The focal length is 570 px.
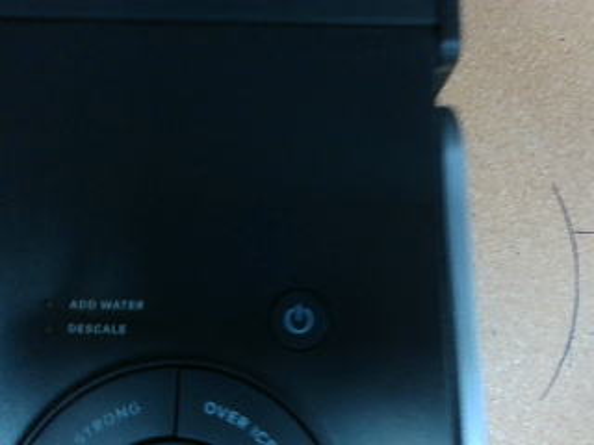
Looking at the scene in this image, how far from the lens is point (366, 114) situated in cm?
12.4

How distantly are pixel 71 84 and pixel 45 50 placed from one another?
0.01 m

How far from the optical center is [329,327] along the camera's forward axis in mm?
114

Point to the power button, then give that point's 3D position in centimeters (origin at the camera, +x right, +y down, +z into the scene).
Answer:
(299, 317), at (-0.1, 1.9, 11.4)

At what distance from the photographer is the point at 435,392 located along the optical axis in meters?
0.11

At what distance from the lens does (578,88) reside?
445mm

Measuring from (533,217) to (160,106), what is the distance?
0.37m

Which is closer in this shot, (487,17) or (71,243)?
(71,243)

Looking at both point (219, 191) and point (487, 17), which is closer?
point (219, 191)

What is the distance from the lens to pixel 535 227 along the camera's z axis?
42.8 cm

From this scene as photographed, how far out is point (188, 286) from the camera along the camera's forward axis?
0.380ft

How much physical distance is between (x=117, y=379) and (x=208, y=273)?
27 millimetres

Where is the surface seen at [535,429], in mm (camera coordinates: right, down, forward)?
(162, 147, 405)

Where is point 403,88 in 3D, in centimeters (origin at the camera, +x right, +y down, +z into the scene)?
(2.1, -2.9, 12.5)

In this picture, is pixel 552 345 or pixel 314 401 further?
pixel 552 345

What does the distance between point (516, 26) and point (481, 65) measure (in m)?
0.04

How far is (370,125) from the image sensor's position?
0.12m

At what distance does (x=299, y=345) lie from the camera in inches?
4.46
